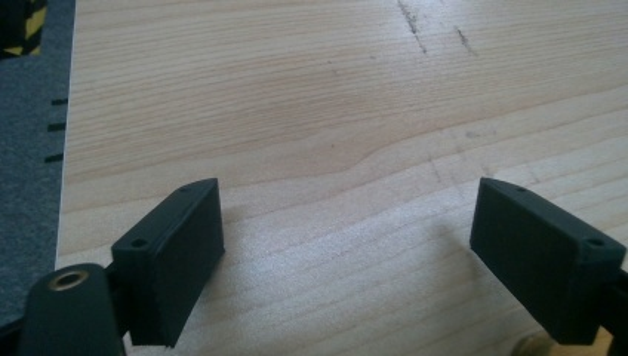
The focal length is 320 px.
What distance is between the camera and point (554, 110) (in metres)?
0.131

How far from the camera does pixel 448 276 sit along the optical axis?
3.97 inches

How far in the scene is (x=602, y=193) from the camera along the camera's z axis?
115 millimetres

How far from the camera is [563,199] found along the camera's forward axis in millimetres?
114

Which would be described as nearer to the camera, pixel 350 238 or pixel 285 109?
pixel 350 238

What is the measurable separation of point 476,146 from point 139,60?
14.1cm

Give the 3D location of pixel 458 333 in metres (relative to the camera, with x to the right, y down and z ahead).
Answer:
(0.042, 0.046, 0.094)

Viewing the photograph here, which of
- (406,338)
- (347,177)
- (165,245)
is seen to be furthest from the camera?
(347,177)

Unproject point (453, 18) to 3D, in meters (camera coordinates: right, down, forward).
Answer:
(0.066, -0.076, 0.153)

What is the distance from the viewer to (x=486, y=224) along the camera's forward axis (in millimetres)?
85

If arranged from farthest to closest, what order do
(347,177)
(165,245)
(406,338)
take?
(347,177)
(406,338)
(165,245)

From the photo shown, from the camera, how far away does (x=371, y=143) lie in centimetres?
12.1

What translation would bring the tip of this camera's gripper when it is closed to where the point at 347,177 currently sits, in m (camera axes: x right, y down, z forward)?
(0.002, -0.008, 0.001)

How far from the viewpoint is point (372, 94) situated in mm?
131

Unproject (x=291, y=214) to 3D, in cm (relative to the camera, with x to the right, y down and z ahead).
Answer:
(-0.8, 1.2, 10.8)

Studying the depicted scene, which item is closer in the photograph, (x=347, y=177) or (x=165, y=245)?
(x=165, y=245)

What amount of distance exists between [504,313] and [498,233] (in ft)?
0.108

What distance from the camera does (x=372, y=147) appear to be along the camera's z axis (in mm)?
120

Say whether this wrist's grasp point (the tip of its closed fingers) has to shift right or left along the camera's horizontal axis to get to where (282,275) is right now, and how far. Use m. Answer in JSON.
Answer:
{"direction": "left", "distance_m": 0.020}

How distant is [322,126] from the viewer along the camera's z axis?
0.405 feet

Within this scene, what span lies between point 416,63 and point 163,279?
0.128 meters

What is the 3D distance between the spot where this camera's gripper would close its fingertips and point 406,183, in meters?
0.024

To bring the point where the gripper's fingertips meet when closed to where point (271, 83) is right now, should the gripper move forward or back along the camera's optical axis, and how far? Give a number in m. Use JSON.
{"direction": "forward", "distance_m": 0.018}

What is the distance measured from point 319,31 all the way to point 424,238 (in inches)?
3.96

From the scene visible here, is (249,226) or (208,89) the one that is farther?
(208,89)

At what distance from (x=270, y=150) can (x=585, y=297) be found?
0.312ft
